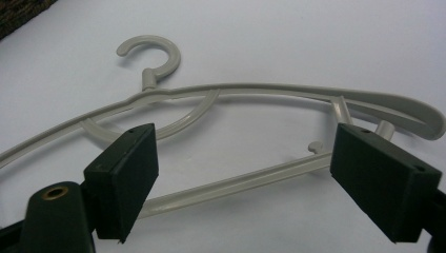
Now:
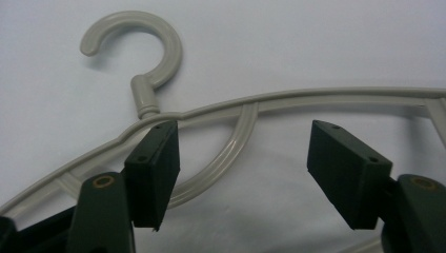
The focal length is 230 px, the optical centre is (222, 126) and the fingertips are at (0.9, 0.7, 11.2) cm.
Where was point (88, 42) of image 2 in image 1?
[122, 48]
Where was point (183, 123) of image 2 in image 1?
[169, 97]
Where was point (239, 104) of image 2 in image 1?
[207, 89]
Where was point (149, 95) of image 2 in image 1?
[152, 80]
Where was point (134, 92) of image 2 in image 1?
[142, 77]
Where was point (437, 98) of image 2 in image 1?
[338, 96]
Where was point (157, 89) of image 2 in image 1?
[159, 80]
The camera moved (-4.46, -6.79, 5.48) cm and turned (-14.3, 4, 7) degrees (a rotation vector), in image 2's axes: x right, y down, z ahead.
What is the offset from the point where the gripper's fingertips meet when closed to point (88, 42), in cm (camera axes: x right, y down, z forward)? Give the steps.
Match in image 1: (122, 48)
Lens distortion: small
Without the rotation = (122, 48) rotated by (14.3, -4, -7) degrees = (74, -11)
Disparity in y = -11 − 42 = -53 px
Pixels from centre = -11 − 126 = -137 px
Depth = (focal length × move down − pixels from centre × move ahead) / disparity = (230 × (-6.79) − (-137) × 5.48) / (-53) = (-1561.7 − (-750.76)) / (-53) = -810.94 / (-53) = 15.3 cm
Right of the camera = (x − centre x) × depth / focal length = (88 − 222) × 15.3 / 230 = -8.9 cm
Down from the camera = (y − centre y) × depth / focal length = (42 − 126) × 15.3 / 230 = -5.6 cm
From the fingertips = (right, down, depth) − fingertips = (-8.9, -5.6, 15.3) − (0.9, 0.7, 11.2) = (-9.8, -6.3, 4.1) cm
Between the fingers? no
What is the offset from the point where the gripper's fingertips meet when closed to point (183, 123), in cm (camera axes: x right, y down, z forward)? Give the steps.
Match in image 1: (169, 97)
Lens distortion: small
Without the rotation = (169, 97) rotated by (14.3, -4, -7) degrees = (141, 43)
Disparity in y = 43 − 123 = -80 px
Pixels from centre = 43 − 126 = -83 px
Depth = (focal length × move down − pixels from centre × move ahead) / disparity = (230 × (-6.79) − (-83) × 5.48) / (-80) = (-1561.7 − (-454.84)) / (-80) = -1106.86 / (-80) = 13.8 cm
Right of the camera = (x − centre x) × depth / focal length = (183 − 222) × 13.8 / 230 = -2.3 cm
Down from the camera = (y − centre y) × depth / focal length = (123 − 126) × 13.8 / 230 = -0.2 cm
From the fingertips = (right, down, depth) − fingertips = (-2.3, -0.2, 13.8) − (0.9, 0.7, 11.2) = (-3.2, -0.9, 2.6) cm
Between the fingers? no
